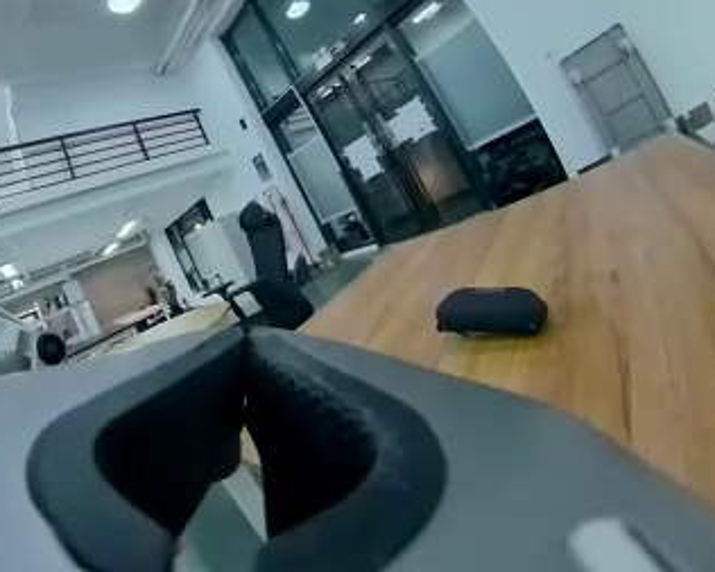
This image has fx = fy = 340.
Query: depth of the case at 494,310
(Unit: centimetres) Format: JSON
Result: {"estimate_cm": 49}
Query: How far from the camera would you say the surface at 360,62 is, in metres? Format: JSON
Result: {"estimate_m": 3.46}
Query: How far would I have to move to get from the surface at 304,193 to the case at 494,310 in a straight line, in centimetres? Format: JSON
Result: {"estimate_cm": 473}
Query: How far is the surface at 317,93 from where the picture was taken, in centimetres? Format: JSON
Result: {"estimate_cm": 396}
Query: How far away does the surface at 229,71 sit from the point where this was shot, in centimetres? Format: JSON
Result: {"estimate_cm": 407}
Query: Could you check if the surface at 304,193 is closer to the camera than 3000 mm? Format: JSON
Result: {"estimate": false}
